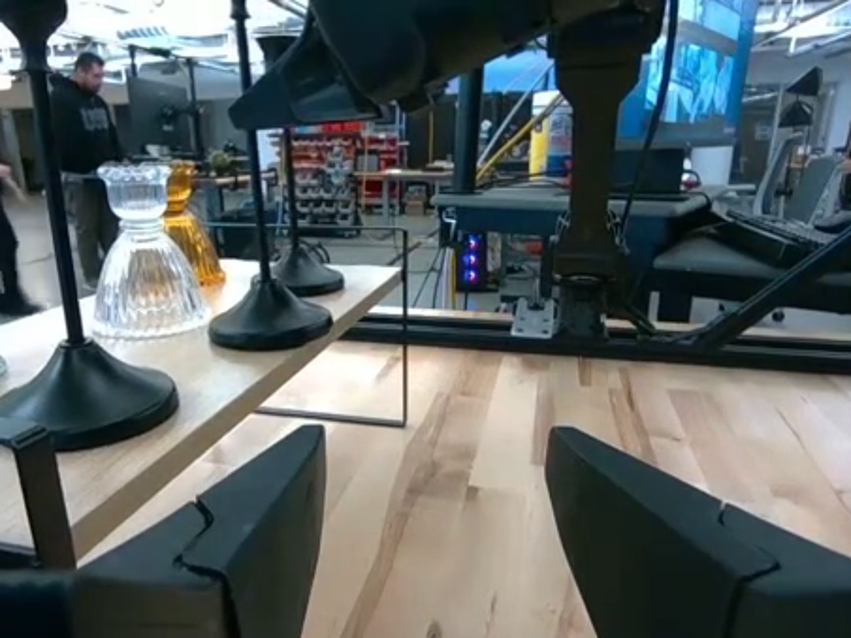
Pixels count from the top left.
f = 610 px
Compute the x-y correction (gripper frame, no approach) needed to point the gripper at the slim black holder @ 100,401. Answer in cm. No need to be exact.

Left 12 cm / down 5 cm

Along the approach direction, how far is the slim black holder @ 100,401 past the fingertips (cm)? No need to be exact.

12 cm

